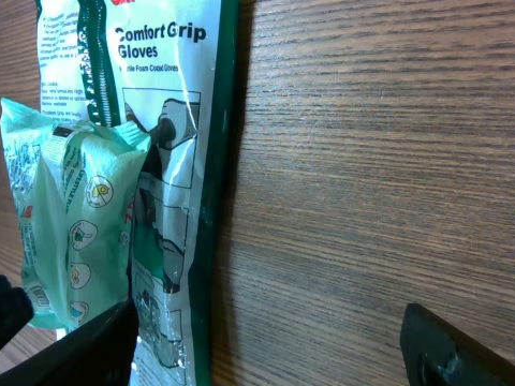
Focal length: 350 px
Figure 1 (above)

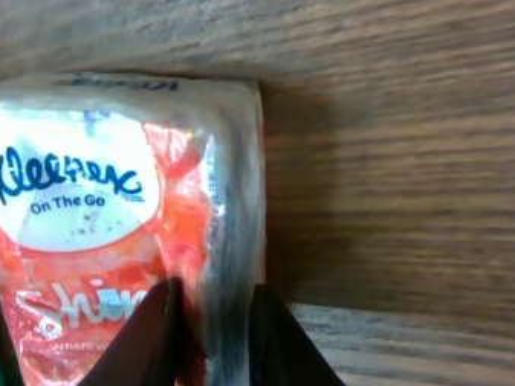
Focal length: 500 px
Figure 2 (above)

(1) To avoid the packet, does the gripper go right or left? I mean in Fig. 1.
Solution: Right
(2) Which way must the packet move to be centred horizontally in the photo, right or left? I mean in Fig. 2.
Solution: Right
